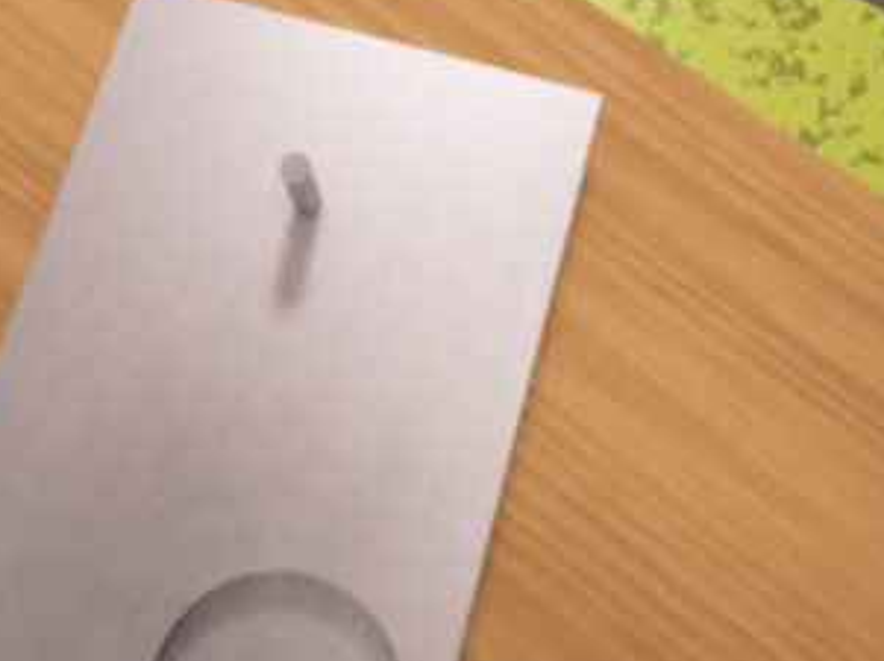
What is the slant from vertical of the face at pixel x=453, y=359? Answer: 90 deg
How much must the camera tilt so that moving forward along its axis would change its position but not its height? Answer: 80 deg
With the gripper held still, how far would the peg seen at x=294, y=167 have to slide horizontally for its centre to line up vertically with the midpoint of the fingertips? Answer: 7.6 cm
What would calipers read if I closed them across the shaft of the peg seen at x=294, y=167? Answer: 0.6 cm
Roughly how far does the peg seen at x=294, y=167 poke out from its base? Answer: 2.1 cm
